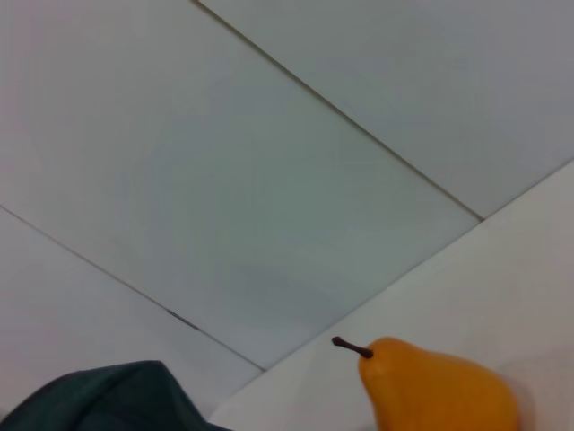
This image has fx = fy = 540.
pixel (79, 167) z-depth (centimeters):
54.4
est. distance pixel (250, 238) to pixel (334, 83) (centimeters):
20.1
pixel (323, 191) / pixel (199, 36) distance (centimeters):
16.1
depth to pixel (199, 36) (centimeters):
40.1
pixel (371, 145) ↔ pixel (79, 167) distance (centimeters):
29.9
